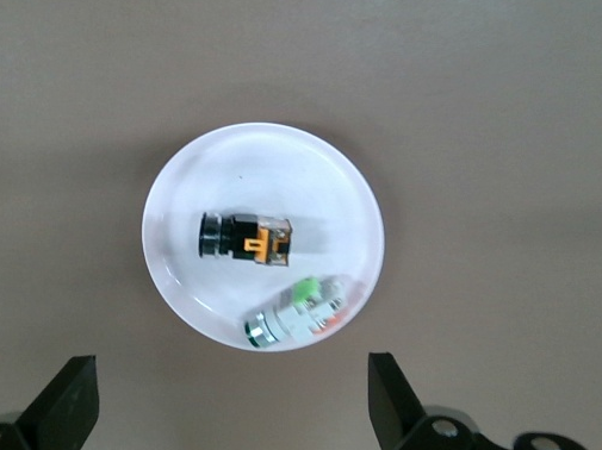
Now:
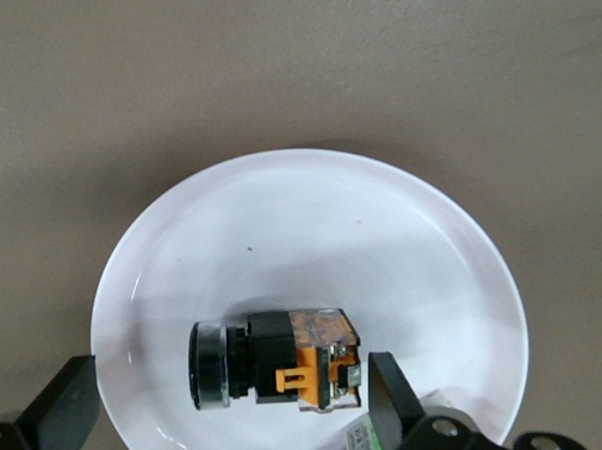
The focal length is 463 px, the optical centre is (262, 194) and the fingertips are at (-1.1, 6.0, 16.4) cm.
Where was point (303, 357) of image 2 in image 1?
[261, 234]
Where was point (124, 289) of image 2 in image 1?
[164, 193]
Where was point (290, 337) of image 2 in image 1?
[255, 223]
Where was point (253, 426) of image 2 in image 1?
[226, 284]
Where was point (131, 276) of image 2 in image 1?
[169, 186]
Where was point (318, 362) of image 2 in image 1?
[268, 238]
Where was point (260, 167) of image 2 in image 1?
[251, 131]
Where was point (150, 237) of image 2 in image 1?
[183, 164]
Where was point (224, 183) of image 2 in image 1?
[230, 138]
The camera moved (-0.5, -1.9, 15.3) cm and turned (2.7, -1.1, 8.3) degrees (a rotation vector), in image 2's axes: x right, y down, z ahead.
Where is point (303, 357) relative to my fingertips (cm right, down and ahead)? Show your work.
In image 1: (261, 234)
Lens distortion: small
With the camera's turn undone = (261, 234) rotated by (-2.7, 1.1, -8.3) degrees = (277, 255)
Parallax in y = 255 - 357 = -102 px
Pixels from centre = 255 - 194 = 61 px
Depth = (focal length · move down - pixels from centre · move ahead) / parallax = (463 · (-1.9) - 61 · 15.3) / (-102) = (-879.7 - 933.3) / (-102) = -1813 / (-102) = 17.8 cm
Right of the camera = (x - centre x) · depth / focal length = (303 - 262) · 17.8 / 463 = 1.6 cm
Down from the camera = (y - centre y) · depth / focal length = (357 - 194) · 17.8 / 463 = 6.3 cm
From the fingertips = (right, down, depth) - fingertips = (1.6, 6.3, 17.8) - (-1.1, 6.0, 16.4) = (2.7, 0.3, 1.4) cm
Between the fingers? maybe
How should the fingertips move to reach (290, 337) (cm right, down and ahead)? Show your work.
In image 1: (255, 223)
Lens distortion: small
With the camera's turn undone = (255, 223) rotated by (-2.7, 1.1, -8.3) degrees = (270, 245)
Parallax in y = 245 - 337 = -92 px
Pixels from centre = 245 - 194 = 51 px
Depth = (focal length · move down - pixels from centre · move ahead) / parallax = (463 · (-1.9) - 51 · 15.3) / (-92) = (-879.7 - 780.3) / (-92) = -1660 / (-92) = 18.0 cm
Right of the camera = (x - centre x) · depth / focal length = (290 - 262) · 18.0 / 463 = 1.1 cm
Down from the camera = (y - centre y) · depth / focal length = (337 - 194) · 18.0 / 463 = 5.6 cm
From the fingertips = (right, down, depth) - fingertips = (1.1, 5.6, 18.0) - (-1.1, 6.0, 16.4) = (2.2, -0.4, 1.6) cm
Between the fingers? no
